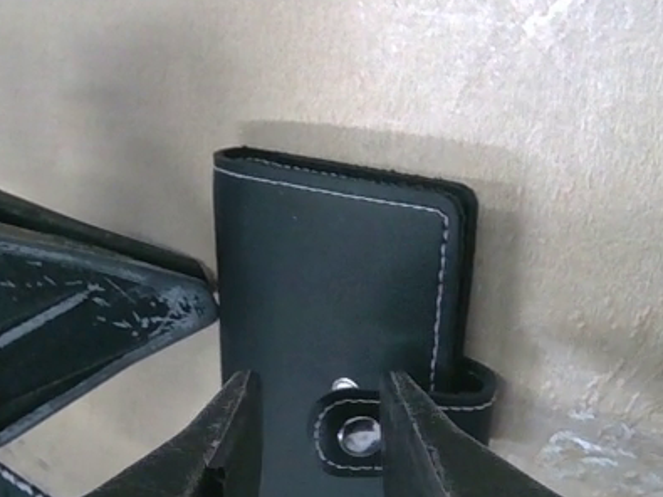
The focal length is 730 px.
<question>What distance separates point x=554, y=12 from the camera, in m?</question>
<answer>About 0.143 m.</answer>
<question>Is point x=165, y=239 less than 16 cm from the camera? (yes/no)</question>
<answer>No.</answer>
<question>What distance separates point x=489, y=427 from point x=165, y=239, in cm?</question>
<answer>About 12.3 cm.</answer>
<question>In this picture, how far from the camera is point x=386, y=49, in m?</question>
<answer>About 0.168 m.</answer>
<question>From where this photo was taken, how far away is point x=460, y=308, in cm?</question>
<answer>About 15.7 cm.</answer>
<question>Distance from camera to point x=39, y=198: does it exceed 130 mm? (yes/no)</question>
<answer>Yes.</answer>
